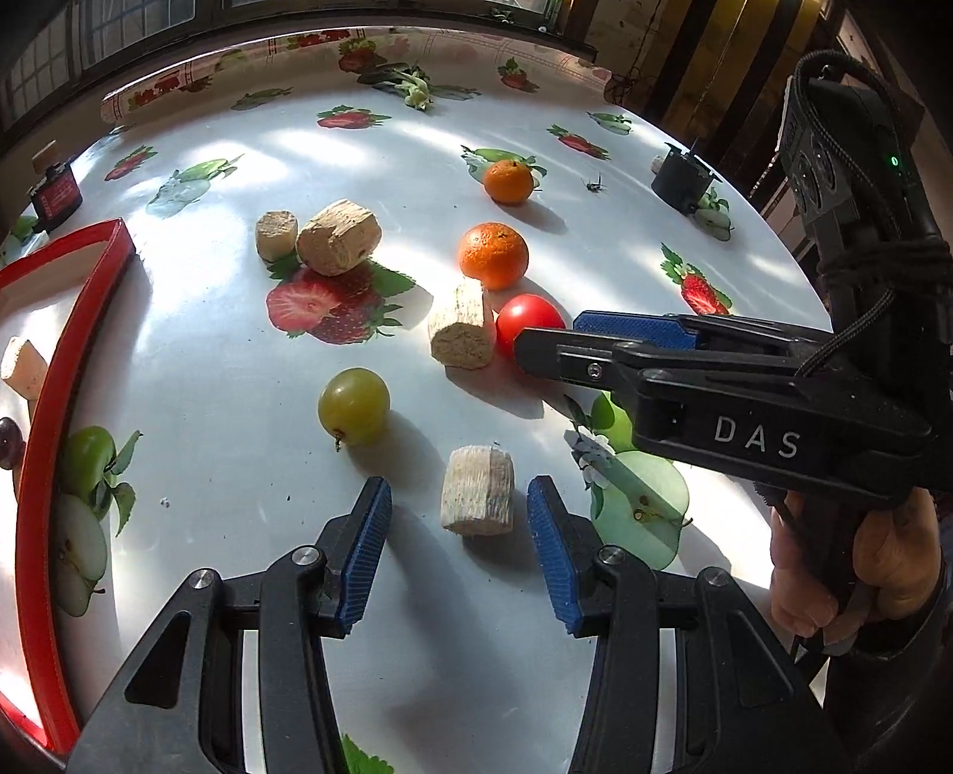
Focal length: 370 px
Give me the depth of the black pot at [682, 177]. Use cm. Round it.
I'd estimate 29 cm.
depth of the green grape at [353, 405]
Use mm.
It's roughly 121 mm from the lens.
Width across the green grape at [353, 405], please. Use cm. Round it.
Something like 3 cm.
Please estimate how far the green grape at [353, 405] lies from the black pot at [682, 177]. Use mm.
Close to 397 mm.
